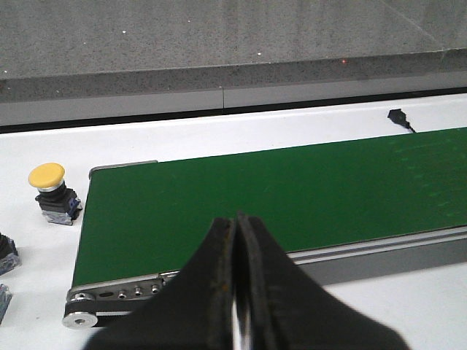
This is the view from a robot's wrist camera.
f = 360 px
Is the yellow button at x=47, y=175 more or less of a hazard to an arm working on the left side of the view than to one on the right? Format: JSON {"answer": "more"}
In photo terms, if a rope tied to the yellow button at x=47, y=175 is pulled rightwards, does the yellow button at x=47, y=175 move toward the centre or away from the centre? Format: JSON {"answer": "toward the centre"}
